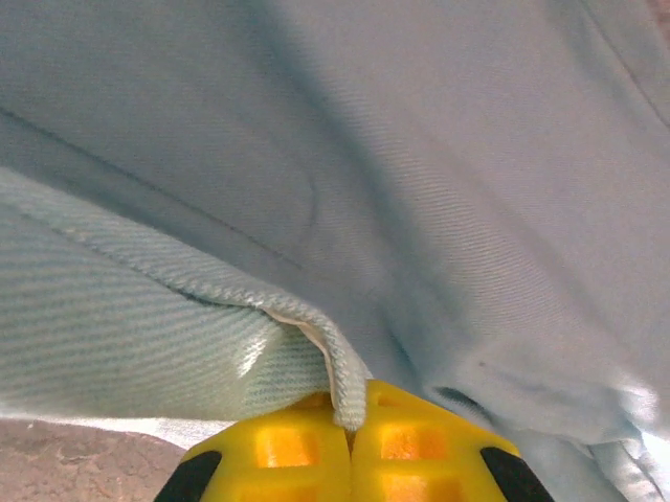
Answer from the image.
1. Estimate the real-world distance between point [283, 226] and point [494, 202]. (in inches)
4.4
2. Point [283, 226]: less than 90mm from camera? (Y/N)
N
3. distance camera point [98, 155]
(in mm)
135
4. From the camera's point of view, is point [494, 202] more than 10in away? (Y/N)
N
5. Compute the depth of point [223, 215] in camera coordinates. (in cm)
15.5
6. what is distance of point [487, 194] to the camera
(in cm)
20.8
